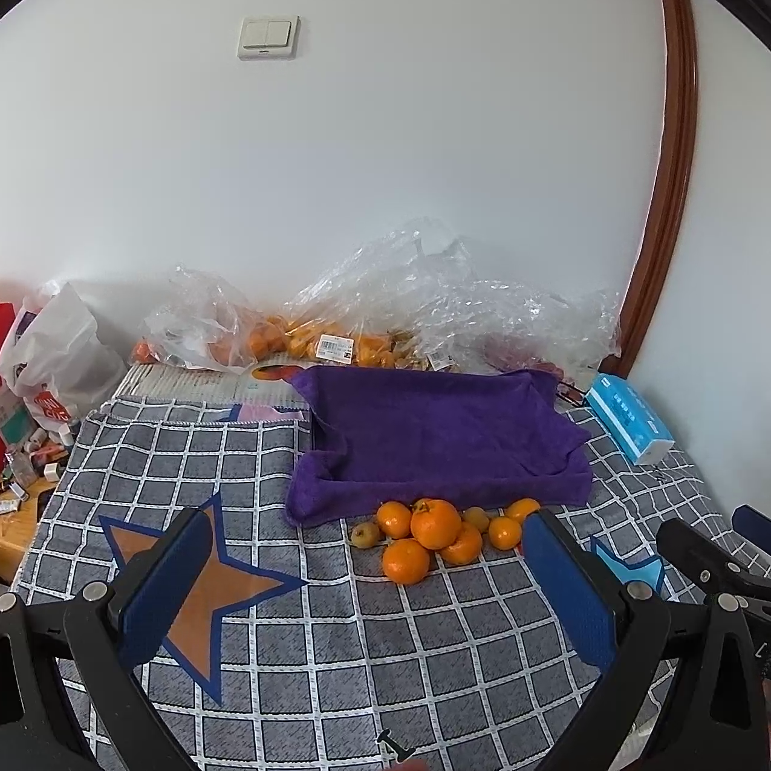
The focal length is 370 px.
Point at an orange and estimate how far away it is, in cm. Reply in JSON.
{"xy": [436, 520], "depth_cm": 28.8}
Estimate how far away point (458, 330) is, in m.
0.533
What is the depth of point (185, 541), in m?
0.087
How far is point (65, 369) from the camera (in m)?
0.432
